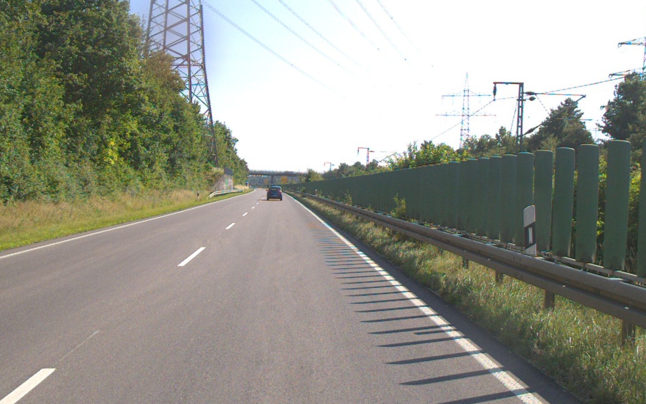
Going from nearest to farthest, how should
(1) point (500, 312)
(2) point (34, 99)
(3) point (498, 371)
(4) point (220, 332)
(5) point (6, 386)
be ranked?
(5) point (6, 386) < (3) point (498, 371) < (4) point (220, 332) < (1) point (500, 312) < (2) point (34, 99)

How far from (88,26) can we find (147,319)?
31.6 m

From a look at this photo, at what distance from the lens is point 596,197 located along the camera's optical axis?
7.76m

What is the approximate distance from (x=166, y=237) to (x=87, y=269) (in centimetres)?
803

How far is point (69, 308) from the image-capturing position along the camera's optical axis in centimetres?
902

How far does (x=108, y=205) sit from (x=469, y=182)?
95.4 ft

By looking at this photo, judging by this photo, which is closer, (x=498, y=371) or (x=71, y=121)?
(x=498, y=371)

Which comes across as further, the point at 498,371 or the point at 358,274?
the point at 358,274

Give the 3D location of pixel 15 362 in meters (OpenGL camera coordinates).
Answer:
(-2.63, -1.31, -6.17)

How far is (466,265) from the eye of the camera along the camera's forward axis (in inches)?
502

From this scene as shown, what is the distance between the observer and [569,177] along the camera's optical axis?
8.42 metres

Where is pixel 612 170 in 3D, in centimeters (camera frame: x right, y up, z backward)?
(282, 29, -713)

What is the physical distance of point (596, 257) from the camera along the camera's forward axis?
25.4ft

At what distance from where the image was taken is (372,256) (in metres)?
16.4

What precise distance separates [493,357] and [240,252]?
10.9 metres

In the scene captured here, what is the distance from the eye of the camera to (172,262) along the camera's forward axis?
1436 cm

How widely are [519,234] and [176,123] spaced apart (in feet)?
163

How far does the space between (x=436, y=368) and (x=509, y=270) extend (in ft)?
10.7

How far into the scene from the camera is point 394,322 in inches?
331

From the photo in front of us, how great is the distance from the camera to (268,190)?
3001 inches

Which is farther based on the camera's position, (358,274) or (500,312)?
(358,274)

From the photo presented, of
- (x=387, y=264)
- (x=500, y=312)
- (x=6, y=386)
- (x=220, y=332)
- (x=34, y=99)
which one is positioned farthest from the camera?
(x=34, y=99)

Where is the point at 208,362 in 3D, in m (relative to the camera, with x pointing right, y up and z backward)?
(-1.01, -1.35, -6.40)
